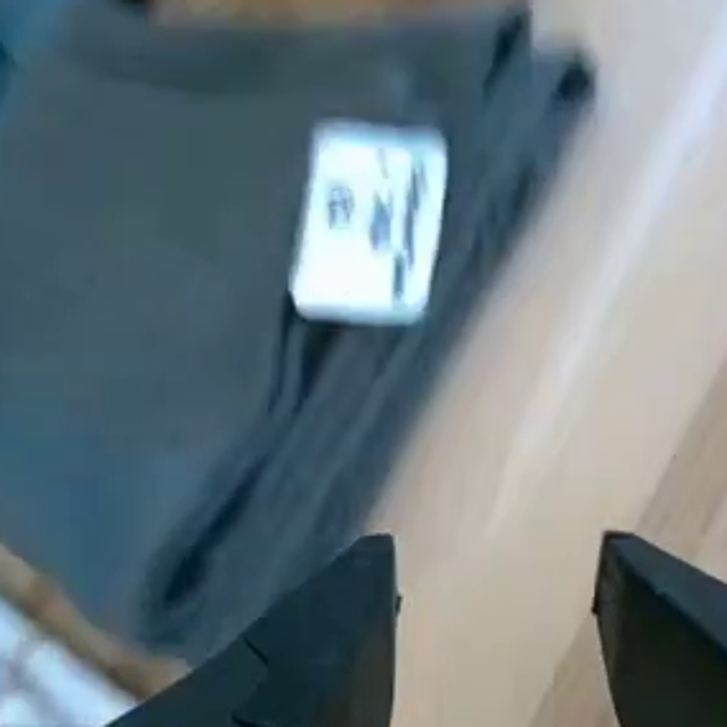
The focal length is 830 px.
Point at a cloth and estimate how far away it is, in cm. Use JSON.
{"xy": [149, 424], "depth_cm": 22.8}
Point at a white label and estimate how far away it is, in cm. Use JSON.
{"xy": [376, 195], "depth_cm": 21.9}
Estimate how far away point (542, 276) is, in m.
0.222
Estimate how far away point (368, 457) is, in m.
0.210
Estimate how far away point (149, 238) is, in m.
0.269
